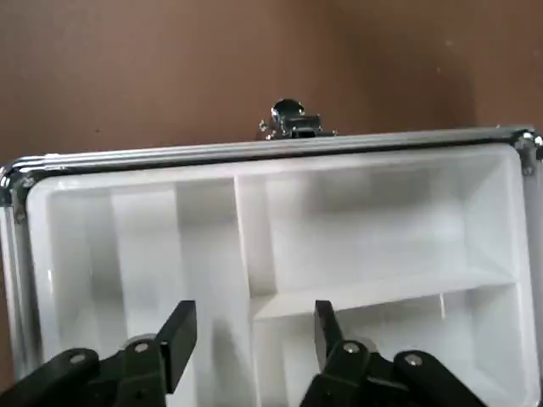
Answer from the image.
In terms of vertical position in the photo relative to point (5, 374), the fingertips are further up.
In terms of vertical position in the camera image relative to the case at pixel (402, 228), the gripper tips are further down.
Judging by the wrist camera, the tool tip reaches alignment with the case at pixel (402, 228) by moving up.
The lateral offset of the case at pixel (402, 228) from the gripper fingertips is 8 centimeters to the right.
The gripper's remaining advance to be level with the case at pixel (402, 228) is 5 centimeters.
